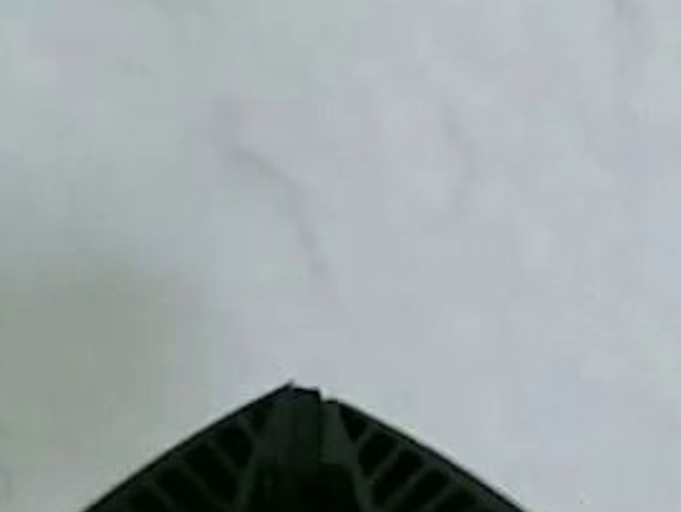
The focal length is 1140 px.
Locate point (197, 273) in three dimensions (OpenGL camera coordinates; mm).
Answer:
(-22, -3, -179)

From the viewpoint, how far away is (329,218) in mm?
175

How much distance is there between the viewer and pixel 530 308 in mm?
170

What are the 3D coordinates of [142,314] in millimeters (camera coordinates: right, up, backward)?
(-31, -9, -182)

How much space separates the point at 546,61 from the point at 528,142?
12 millimetres

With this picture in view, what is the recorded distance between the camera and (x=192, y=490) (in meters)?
0.11

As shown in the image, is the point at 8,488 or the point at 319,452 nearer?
the point at 319,452

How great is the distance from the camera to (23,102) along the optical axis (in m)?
0.18

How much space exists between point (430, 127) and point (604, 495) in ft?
0.20

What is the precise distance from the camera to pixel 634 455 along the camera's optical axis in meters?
0.17

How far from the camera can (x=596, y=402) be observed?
0.17 metres

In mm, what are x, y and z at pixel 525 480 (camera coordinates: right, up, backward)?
(28, -34, -172)

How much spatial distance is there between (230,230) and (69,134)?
1.18 inches

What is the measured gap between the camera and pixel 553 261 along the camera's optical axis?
169mm

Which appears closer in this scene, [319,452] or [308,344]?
[319,452]

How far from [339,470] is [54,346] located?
0.08 m

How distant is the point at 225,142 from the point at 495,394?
0.187ft

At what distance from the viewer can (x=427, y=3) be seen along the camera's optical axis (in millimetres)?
170

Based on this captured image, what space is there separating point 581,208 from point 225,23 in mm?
61

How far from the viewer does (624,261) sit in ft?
0.55
